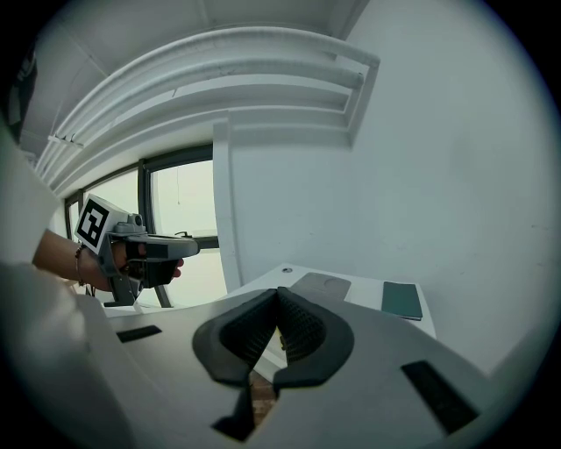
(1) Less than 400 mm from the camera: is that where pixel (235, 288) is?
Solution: No.
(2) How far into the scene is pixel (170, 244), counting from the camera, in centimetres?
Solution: Roughly 15.4 cm.
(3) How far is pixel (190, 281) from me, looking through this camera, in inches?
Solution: Roughly 45.3 in.
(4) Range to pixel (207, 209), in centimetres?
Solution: Roughly 111.4 cm.
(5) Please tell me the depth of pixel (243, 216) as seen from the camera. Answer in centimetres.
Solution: Roughly 87.2 cm.
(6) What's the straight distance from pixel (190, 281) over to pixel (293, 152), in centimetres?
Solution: Roughly 153.9 cm.
